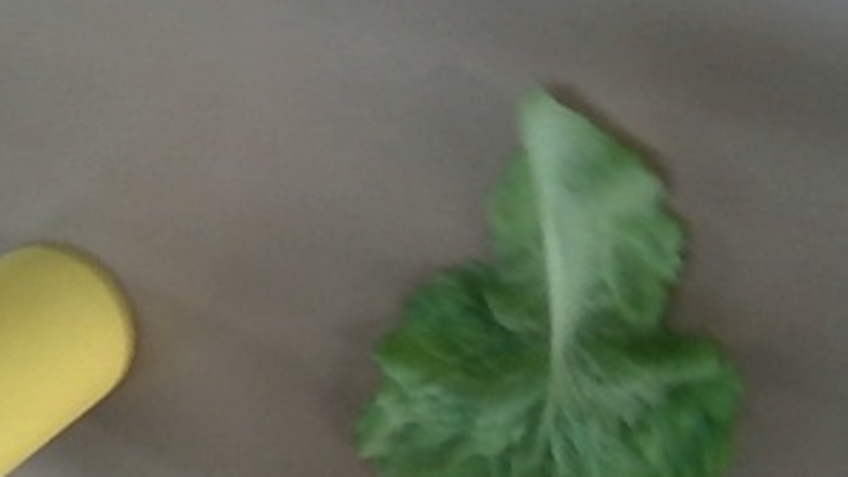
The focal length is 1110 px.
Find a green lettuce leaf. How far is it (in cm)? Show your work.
Location: (546, 424)
Opposite edges: (429, 284), (725, 461)
Size in pixels = sqrt((725 - 429)**2 + (461 - 284)**2) = 345 px
Actual size ~ 11.0 cm
Distance = focal length * actual size / size in pixels = 1110 * 11.0 / 345 = 35.4 cm
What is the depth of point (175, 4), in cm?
36.1
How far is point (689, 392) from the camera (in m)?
0.343
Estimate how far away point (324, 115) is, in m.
0.357
